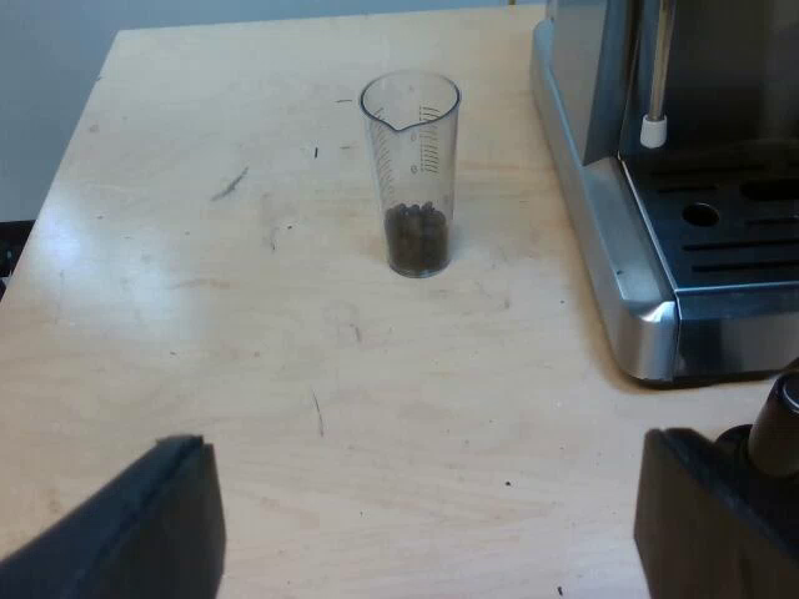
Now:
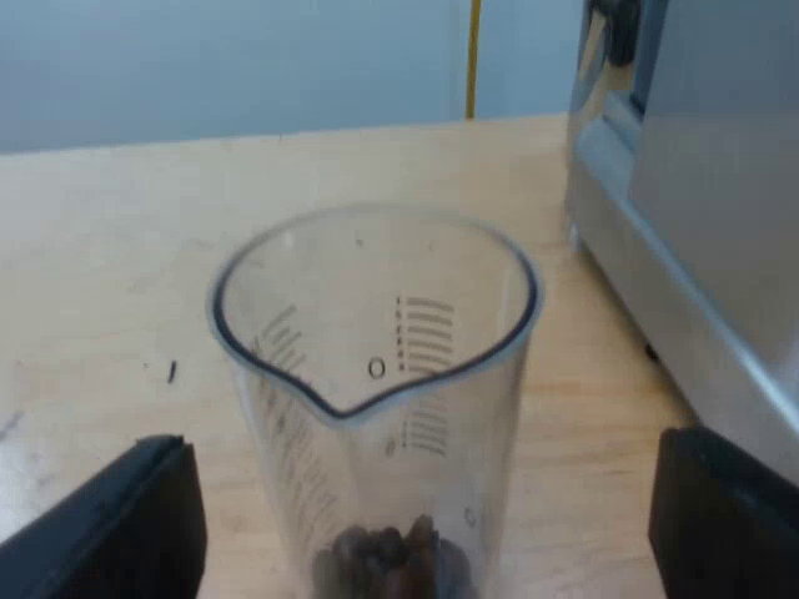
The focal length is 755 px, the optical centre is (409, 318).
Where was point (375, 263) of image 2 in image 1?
[414, 95]
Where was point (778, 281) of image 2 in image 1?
[581, 109]
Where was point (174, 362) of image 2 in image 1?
[316, 148]
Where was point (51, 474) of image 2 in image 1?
[268, 193]
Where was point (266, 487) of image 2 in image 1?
[364, 200]
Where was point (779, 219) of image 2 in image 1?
[582, 83]
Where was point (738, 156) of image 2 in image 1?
[576, 53]
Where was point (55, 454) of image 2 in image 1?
[268, 185]
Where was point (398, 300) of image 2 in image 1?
[422, 109]
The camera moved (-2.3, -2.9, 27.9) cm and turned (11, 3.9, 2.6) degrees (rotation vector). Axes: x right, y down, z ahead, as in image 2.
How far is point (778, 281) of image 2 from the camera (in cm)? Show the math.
In image 1: (581, 109)
Lens distortion: small
Corrected for the turn = (581, 109) rotated by (-11, -3.9, -2.6) degrees = (517, 255)
Shift in x = 517 - 778 = -261 px
Pixels from centre = 517 - 409 = 108 px
Depth = (focal length × move right - pixels from centre × move ahead) / shift = (755 × (-2.3) - 108 × 27.9) / (-261) = (-1736.5 - 3013.2) / (-261) = -4749.7 / (-261) = 18.2 cm
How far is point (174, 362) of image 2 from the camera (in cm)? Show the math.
In image 1: (316, 148)
Lens distortion: small
Corrected for the turn = (316, 148) rotated by (-11, -3.9, -2.6) degrees = (262, 300)
Shift in x = 262 - 174 = 88 px
Pixels from centre = 262 - 409 = -147 px
Depth = (focal length × move right - pixels from centre × move ahead) / shift = (755 × (-2.3) - (-147) × 27.9) / 88 = (-1736.5 - (-4101.3)) / 88 = 2364.8 / 88 = 26.9 cm
